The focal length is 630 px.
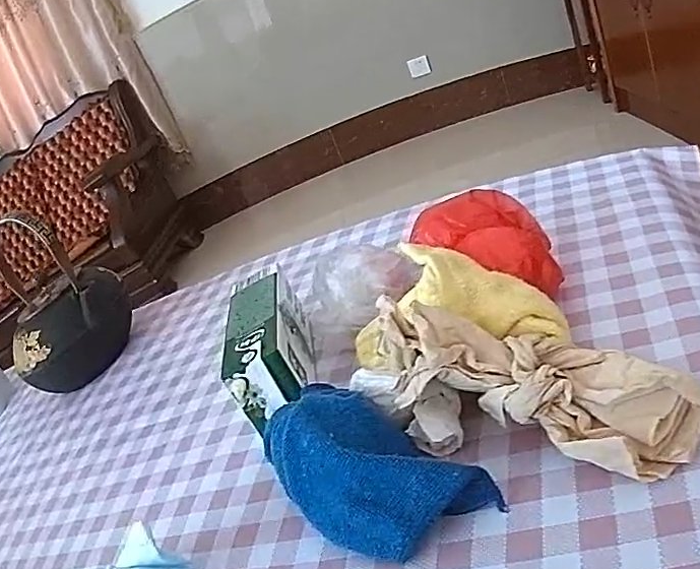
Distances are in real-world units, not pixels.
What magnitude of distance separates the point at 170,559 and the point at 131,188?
2357 mm

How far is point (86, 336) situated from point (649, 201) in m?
0.51

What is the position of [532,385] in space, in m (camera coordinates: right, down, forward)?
(0.070, 0.039, 0.231)

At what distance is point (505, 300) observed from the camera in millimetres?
290

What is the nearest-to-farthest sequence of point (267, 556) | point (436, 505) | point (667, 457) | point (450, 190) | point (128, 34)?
point (667, 457), point (436, 505), point (267, 556), point (450, 190), point (128, 34)

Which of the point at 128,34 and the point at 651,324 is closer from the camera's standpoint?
the point at 651,324

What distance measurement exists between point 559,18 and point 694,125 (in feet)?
3.81

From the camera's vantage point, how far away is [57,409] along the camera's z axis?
60.0 centimetres

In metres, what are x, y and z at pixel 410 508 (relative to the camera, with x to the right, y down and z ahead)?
(0.022, 0.087, 0.232)

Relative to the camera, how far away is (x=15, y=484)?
510 mm

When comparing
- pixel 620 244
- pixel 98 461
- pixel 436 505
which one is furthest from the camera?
pixel 98 461

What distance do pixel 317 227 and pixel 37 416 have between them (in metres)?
1.65

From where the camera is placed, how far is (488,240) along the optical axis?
1.141ft

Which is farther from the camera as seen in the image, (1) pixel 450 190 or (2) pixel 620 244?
(1) pixel 450 190

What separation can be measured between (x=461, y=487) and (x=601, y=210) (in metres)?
0.27

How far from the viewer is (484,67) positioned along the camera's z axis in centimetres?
258.5

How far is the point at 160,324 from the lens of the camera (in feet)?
2.10

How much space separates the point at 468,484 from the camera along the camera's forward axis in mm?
237

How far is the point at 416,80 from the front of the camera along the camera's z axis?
2.62 metres

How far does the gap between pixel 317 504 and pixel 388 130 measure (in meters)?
2.58

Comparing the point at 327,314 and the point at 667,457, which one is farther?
the point at 327,314

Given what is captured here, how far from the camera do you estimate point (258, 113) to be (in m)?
2.69

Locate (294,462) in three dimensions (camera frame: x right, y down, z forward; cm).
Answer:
(-2.5, 7.4, 25.9)
